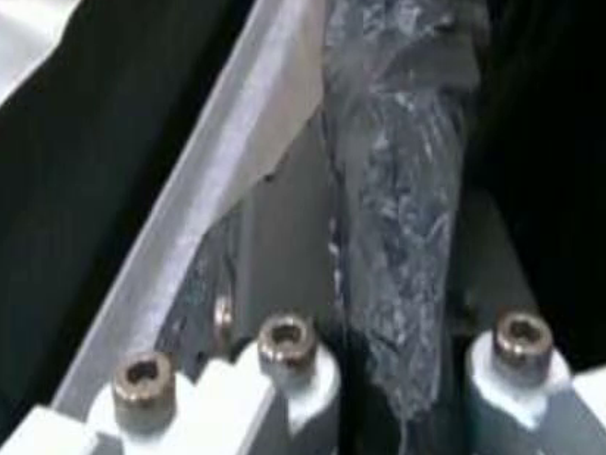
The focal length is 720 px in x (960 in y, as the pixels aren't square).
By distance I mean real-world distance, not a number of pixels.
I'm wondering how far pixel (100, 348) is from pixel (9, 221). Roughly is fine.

82 mm

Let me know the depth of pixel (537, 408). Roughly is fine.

87 mm

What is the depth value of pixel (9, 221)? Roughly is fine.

414 mm

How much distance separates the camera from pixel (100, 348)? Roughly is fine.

451 mm

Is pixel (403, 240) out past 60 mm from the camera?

yes

